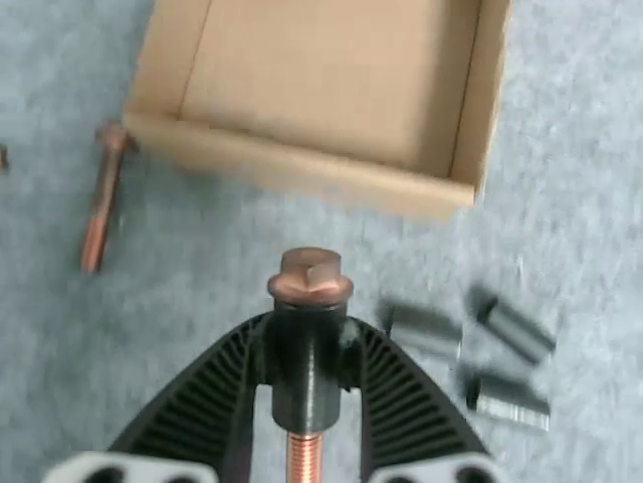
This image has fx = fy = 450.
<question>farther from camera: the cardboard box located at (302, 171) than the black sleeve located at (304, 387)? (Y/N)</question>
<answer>Y</answer>
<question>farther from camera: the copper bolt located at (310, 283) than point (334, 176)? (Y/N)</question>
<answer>N</answer>
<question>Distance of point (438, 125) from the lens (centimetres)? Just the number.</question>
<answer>25.0</answer>
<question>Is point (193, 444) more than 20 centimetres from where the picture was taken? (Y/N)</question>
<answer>N</answer>
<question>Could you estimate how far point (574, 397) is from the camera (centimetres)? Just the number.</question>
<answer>22.5</answer>
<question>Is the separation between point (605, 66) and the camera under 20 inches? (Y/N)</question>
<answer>Y</answer>
